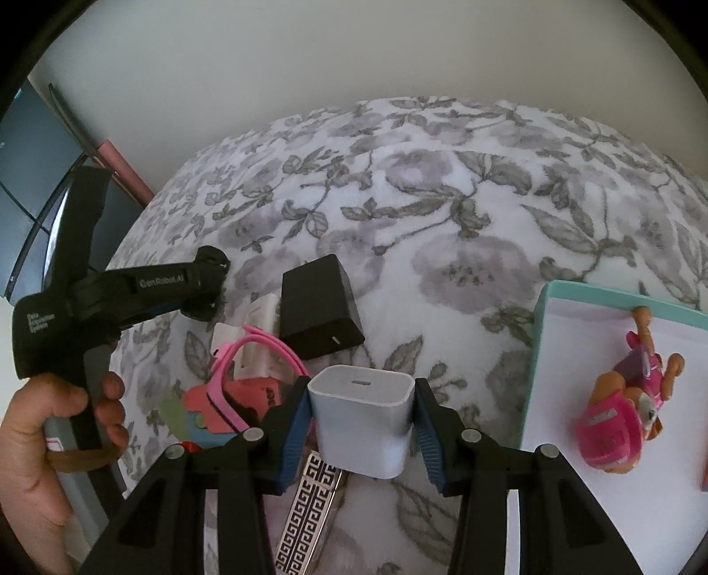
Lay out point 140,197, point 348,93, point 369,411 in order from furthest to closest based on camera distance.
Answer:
point 140,197
point 348,93
point 369,411

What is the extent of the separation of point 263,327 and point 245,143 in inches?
18.06

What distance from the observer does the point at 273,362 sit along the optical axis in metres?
0.140

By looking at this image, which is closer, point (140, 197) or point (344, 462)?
point (344, 462)

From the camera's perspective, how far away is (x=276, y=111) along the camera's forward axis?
0.430 meters

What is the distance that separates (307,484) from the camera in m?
0.114

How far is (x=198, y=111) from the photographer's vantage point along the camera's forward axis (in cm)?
48.0

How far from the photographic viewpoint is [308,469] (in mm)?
118

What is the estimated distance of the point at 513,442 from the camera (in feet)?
0.345

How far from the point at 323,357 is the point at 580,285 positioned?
0.478ft

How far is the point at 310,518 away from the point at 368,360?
0.304 ft

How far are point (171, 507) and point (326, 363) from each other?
0.120 m

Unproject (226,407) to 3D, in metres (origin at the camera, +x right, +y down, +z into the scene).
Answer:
(-0.062, 0.044, 0.111)

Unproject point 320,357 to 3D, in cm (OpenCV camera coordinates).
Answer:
(-2.3, 2.7, 16.1)

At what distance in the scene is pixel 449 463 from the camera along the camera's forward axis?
0.065 m

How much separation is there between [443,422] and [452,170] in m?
0.185

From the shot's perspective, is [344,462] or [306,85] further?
[306,85]

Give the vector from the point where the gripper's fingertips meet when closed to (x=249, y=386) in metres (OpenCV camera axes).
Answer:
(-0.062, 0.005, 0.011)

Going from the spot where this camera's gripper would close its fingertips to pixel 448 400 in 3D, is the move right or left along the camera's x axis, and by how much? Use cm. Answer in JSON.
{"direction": "right", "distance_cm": 4.3}

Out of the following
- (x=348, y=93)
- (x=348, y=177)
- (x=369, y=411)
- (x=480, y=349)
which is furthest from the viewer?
(x=348, y=93)

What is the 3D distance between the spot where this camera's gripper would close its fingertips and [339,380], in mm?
24

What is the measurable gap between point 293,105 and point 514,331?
0.539 meters

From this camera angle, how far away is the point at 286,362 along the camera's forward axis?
14.7 cm

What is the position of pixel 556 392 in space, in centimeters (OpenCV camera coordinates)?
(9.7, 4.0, 10.4)

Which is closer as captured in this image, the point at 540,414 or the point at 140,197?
the point at 540,414

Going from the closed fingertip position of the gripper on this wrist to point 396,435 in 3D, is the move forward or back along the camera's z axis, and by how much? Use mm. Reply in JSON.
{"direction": "back", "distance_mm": 33}

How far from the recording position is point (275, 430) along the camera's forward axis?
78mm
